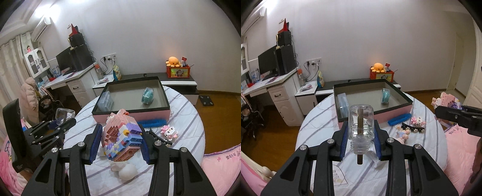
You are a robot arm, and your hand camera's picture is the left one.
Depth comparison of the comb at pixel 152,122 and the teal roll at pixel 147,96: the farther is the teal roll.
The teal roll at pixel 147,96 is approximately 1.8 inches in width.
